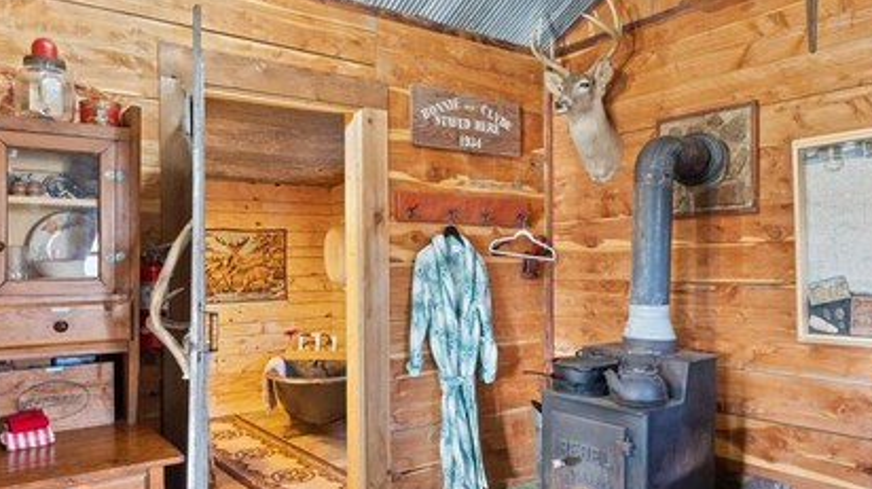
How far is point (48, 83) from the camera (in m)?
2.033
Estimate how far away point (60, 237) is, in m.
2.043
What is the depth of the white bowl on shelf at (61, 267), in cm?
203.3
